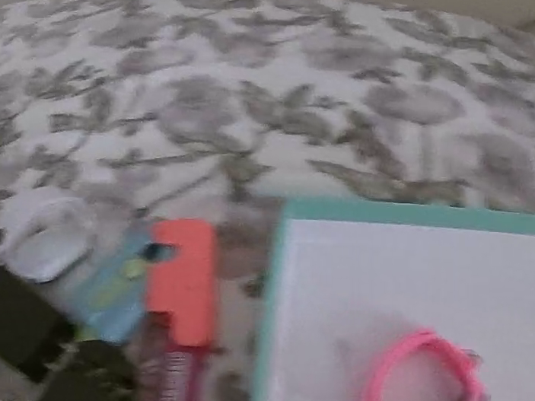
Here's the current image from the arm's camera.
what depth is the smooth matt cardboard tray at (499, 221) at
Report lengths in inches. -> 8 inches.
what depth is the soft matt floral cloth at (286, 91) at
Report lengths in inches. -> 12 inches.
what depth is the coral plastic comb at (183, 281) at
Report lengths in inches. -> 9 inches.
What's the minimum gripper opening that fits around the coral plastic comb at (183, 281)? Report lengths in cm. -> 3 centimetres.
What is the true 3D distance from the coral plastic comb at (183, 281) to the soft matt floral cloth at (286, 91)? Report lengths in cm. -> 17 centimetres.
